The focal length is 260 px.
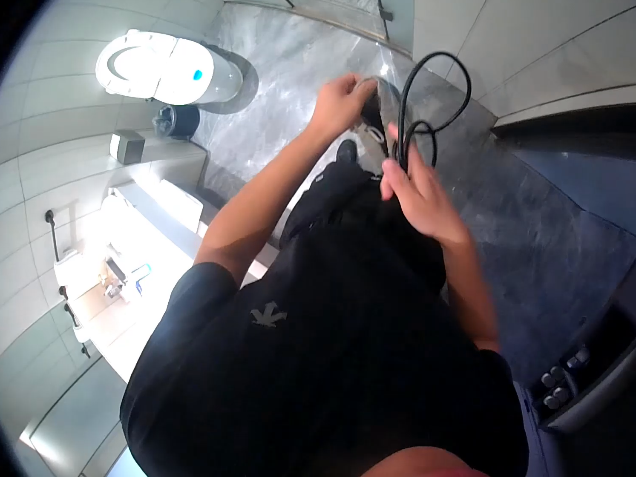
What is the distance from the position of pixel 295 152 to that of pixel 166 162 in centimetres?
179.9

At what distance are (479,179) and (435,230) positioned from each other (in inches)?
46.88

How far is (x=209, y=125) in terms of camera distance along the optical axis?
5.355ft

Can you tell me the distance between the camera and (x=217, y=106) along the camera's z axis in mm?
1558

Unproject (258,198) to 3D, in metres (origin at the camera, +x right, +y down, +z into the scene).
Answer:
(-0.080, -0.053, 0.338)

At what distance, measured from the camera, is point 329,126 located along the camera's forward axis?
0.32 metres

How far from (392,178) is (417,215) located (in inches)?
2.00

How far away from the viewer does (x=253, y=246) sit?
1.200 ft

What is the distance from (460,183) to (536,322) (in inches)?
46.59

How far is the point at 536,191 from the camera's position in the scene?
106.2 centimetres

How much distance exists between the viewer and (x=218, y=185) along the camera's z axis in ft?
5.65

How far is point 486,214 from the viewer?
1225 millimetres

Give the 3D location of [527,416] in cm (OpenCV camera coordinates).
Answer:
(149.3, 132.9, 110.4)

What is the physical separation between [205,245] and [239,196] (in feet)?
0.27

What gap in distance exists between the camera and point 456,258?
0.969 ft

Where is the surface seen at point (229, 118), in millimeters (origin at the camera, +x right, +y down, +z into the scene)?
(-623, -809, 1567)

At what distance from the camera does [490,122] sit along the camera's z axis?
3.419 ft
